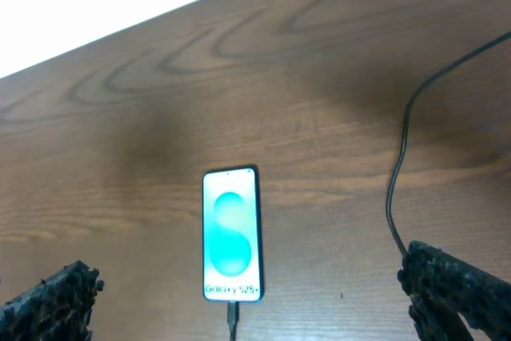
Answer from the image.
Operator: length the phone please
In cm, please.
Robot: 16 cm
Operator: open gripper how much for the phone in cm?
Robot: 7 cm
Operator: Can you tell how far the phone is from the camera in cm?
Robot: 37 cm
